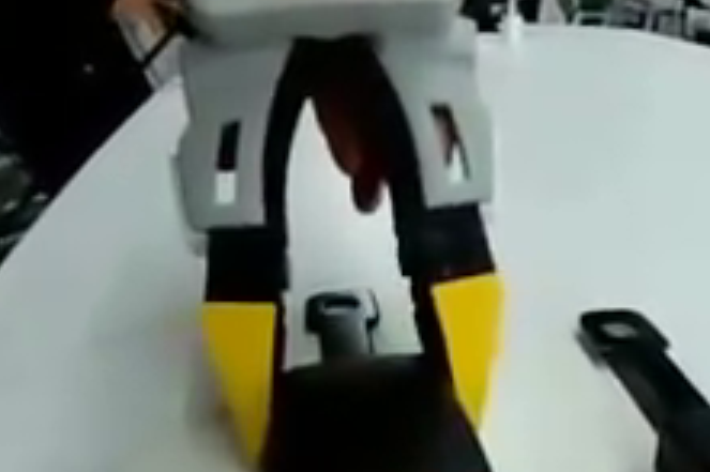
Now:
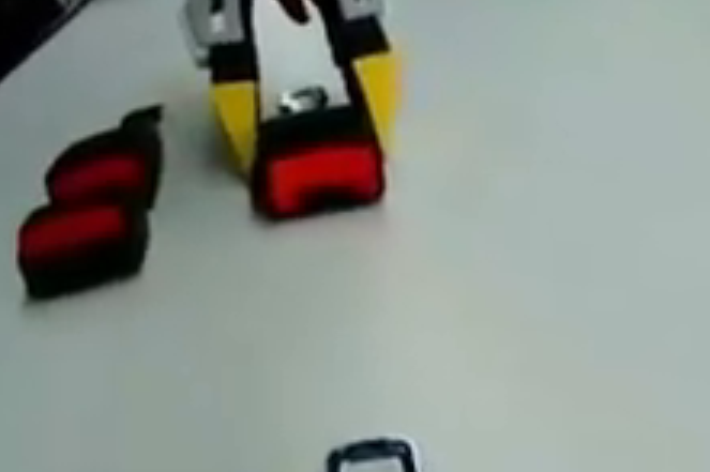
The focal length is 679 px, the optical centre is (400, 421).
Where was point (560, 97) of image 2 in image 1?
out of view
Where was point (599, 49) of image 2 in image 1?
out of view
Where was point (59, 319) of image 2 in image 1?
out of view
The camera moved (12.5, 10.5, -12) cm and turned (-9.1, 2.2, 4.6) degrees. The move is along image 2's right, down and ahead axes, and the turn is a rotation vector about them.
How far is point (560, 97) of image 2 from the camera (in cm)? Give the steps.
In image 1: out of view, so can't triangulate
Depth by eye ≈ 34.6 cm
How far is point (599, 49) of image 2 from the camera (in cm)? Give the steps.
In image 1: out of view, so can't triangulate
Depth by eye ≈ 41.8 cm
